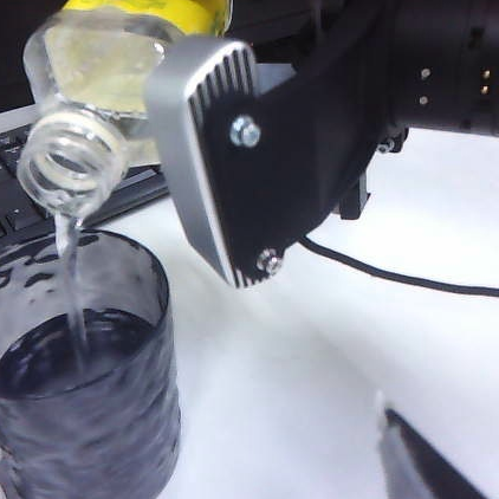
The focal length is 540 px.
[INFO] the cup seen at (73, 407) forward separation from the fingertips along the gripper's axis: 5.0 centimeters
[INFO] the cup seen at (73, 407) sideways correction: Left 3.7 centimeters
